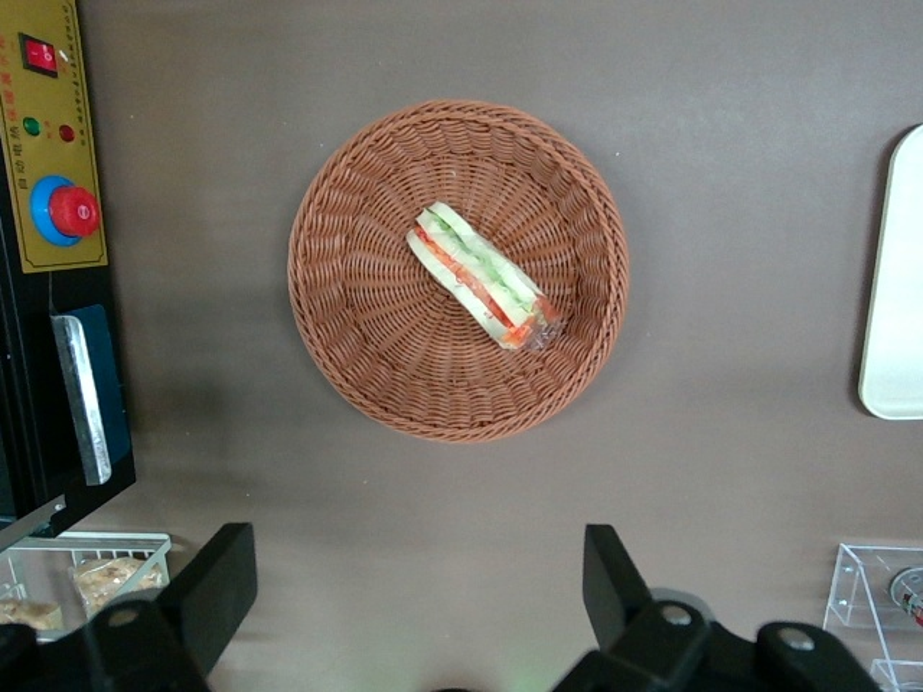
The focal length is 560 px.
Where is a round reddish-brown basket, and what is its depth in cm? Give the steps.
Pixel: (346, 346)
Endpoints: (287, 271), (628, 271)
Size in the image = 628 − 287 = 341 px
Real size ≈ 29.3 cm
Distance from the camera = focal length × real size ÷ size in the image = 560 × 29.3 ÷ 341 = 48.1 cm
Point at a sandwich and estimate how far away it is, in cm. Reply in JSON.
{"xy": [482, 278], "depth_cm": 43.1}
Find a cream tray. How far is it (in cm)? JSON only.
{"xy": [896, 289], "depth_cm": 49.8}
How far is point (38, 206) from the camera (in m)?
0.441
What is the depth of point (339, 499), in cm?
60.9
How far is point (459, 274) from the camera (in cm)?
44.5
